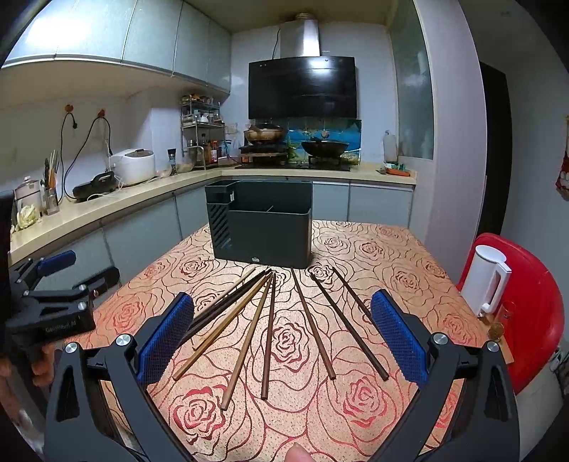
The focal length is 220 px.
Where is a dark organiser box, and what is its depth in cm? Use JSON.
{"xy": [259, 222], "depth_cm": 40.9}
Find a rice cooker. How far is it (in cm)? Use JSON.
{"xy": [133, 166], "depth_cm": 95.3}
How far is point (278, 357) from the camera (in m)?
0.232
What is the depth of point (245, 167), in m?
1.336
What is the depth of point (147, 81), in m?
0.912
